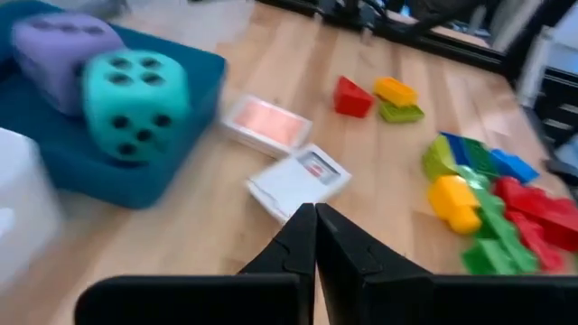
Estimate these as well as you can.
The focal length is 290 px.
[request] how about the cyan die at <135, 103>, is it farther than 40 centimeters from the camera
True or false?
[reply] false
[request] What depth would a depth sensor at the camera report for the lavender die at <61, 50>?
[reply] approx. 26.4 centimeters
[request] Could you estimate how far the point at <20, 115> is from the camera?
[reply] approx. 30.6 centimeters
